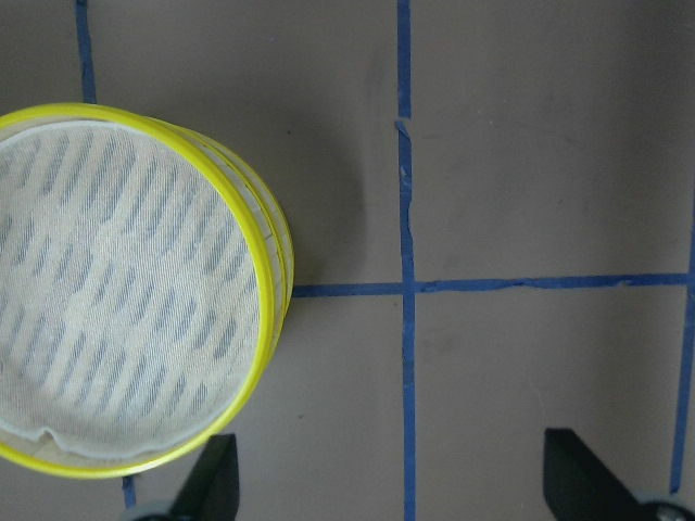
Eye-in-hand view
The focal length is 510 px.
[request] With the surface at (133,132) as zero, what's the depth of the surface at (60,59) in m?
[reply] 0.082 m
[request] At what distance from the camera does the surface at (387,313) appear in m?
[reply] 0.418 m
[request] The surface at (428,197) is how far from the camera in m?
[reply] 0.402 m
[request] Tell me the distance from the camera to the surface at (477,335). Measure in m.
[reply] 0.422 m
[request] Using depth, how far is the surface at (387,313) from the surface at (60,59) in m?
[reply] 0.320 m
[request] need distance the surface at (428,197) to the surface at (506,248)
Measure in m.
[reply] 0.076 m
